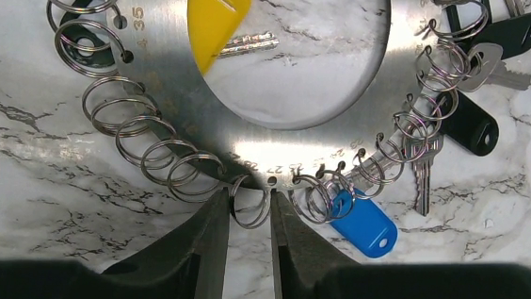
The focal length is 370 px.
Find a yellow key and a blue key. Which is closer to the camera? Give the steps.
Yellow key: at (216, 8), depth ≈ 13.4 cm
Blue key: at (366, 223), depth ≈ 18.1 cm
Compare the depths: 13.4 < 18.1
Closer to the camera: yellow key
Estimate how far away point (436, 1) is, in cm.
16.1
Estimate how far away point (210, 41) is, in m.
0.137
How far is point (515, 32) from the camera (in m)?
0.174
